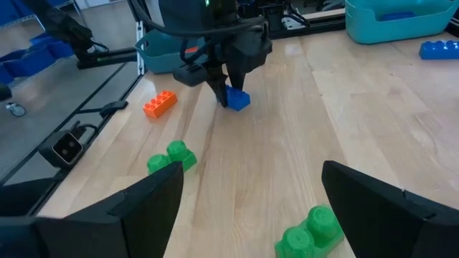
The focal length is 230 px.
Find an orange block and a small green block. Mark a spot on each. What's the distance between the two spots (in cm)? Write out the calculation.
Orange block: at (156, 107), depth ≈ 43.0 cm
Small green block: at (181, 154), depth ≈ 30.8 cm
Difference in the image plane ≈ 10.4 cm
Depth difference = 43.0 − 30.8 = 12.2 cm
Total distance = √(difference in the image plane² + depth difference²) = √(10.4² + 12.2²) = 16.0 cm
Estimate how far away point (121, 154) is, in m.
0.373
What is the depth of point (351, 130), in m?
0.323
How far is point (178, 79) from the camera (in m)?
0.346
